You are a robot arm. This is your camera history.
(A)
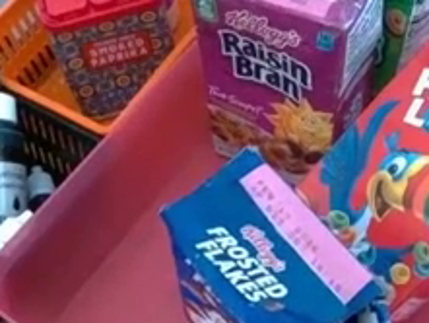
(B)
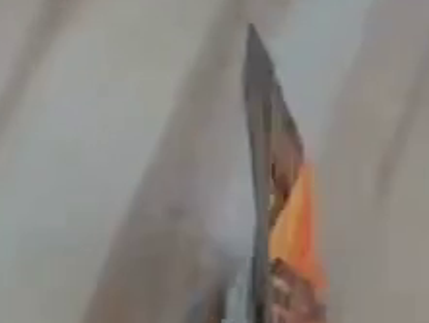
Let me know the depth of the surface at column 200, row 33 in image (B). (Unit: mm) 210 millimeters
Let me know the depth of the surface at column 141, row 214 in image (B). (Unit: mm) 193 millimeters
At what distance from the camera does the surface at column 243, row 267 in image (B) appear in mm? 198 millimeters
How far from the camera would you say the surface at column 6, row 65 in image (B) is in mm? 191 millimeters
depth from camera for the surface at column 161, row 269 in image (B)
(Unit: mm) 191 millimeters
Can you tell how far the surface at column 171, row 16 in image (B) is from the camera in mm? 209 millimeters
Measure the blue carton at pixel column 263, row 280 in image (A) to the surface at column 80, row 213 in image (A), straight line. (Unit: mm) 133 millimeters
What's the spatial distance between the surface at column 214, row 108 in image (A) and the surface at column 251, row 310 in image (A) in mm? 157 millimeters
